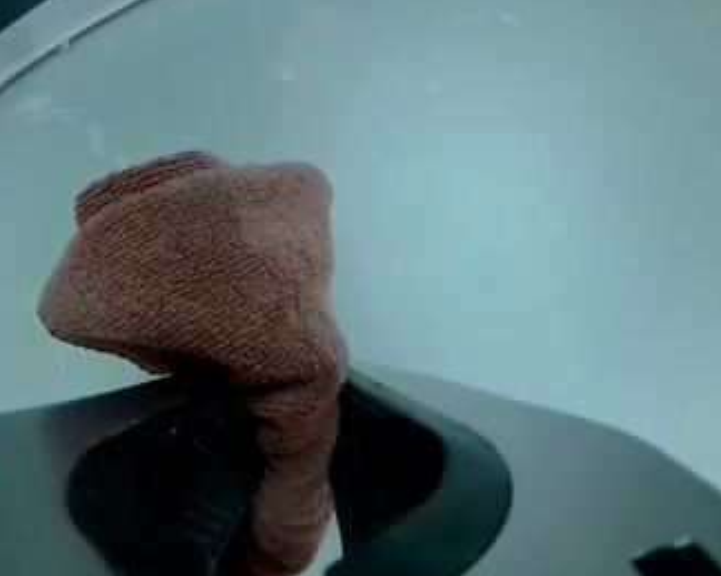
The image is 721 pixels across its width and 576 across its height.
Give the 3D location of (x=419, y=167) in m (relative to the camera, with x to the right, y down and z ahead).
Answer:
(0.027, -0.051, 0.140)

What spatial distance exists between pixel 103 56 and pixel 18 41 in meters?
0.143

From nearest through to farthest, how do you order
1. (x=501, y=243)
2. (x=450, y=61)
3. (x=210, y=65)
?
(x=501, y=243)
(x=450, y=61)
(x=210, y=65)

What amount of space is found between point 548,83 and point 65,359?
0.285 metres

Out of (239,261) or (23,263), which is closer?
(239,261)

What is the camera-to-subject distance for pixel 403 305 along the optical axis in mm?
129

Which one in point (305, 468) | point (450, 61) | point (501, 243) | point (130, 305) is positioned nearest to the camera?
point (130, 305)

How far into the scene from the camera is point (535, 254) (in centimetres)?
12.7

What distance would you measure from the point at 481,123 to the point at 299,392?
5.36 inches

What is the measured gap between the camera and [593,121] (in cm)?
13.6

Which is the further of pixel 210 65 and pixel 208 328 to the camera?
pixel 210 65

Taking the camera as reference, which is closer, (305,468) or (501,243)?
(305,468)

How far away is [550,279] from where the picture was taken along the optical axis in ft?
0.409

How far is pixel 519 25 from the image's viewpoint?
0.153 metres

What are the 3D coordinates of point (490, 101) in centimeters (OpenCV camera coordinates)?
(6.7, -8.6, 14.4)

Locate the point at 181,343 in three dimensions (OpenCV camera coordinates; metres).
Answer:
(-0.040, 0.014, 0.071)

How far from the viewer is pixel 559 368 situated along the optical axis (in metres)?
0.118

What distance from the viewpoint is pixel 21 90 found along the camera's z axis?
208 millimetres

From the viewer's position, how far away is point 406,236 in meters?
0.134

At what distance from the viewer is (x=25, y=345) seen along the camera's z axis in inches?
5.50

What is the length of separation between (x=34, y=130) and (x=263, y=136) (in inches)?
9.48

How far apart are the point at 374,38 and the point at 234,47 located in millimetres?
97
